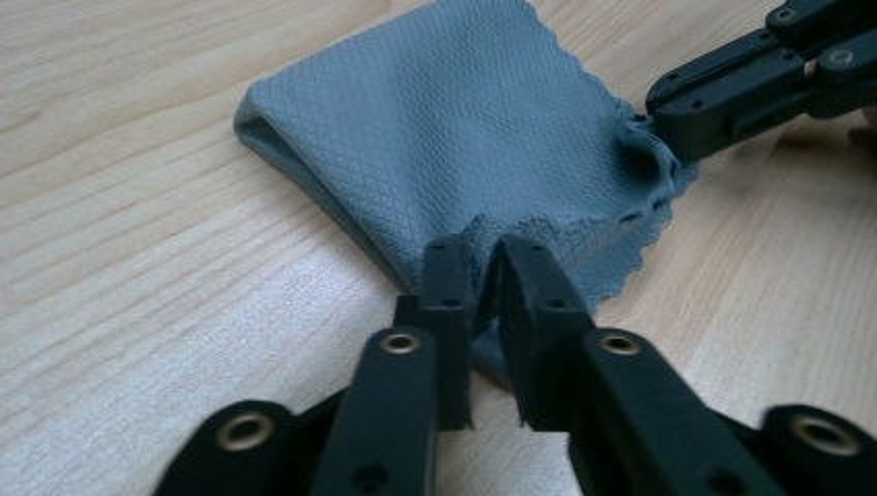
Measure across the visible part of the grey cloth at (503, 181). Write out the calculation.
Real size ≈ 10.2 cm
Edge pixels: (349, 39), (619, 288)
Apparent size = √((619 - 349)² + (288 - 39)²) = 367 px
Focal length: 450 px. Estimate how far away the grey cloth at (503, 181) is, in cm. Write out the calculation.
Depth = focal length × real size / apparent size = 450 × 10.2 / 367 = 12.5 cm
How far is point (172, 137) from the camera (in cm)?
12.9
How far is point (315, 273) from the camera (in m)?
0.114
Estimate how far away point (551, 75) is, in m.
0.163
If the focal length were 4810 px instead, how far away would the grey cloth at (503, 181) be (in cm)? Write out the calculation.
Depth = focal length × real size / apparent size = 4810 × 10.2 / 367 = 133.7 cm
